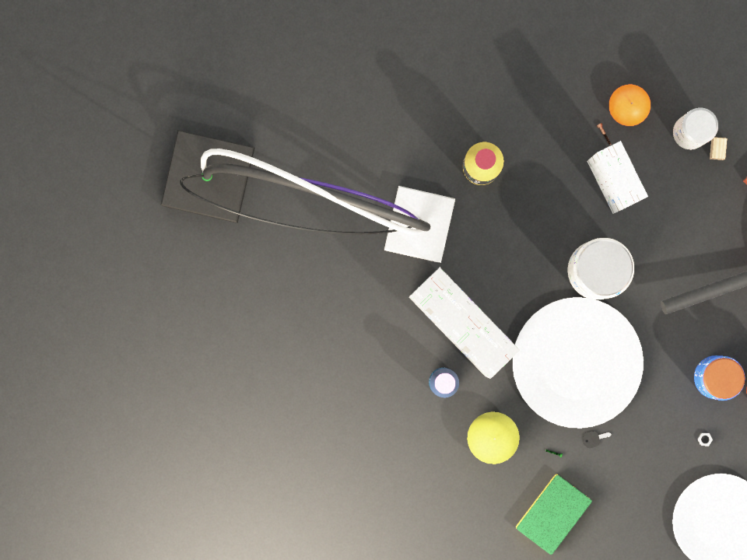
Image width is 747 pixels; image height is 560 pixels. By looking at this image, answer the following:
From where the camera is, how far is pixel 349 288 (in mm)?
3947

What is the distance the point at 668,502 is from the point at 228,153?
0.855m

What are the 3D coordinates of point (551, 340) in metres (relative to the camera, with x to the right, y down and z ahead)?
(0.271, 0.092, 3.939)

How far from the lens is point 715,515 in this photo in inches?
154.83

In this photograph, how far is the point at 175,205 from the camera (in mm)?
3918

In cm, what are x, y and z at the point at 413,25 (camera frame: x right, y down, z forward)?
(6.1, -38.9, 395.4)

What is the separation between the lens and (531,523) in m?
3.912

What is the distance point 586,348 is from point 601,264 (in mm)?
190

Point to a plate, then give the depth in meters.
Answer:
(578, 362), 3.939 meters

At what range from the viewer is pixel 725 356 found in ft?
12.644

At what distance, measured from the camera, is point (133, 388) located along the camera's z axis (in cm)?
394.5

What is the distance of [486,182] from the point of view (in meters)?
3.884

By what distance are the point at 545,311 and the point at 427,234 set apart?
215 mm

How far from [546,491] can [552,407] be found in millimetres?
127

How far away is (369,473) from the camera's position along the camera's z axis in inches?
155.14
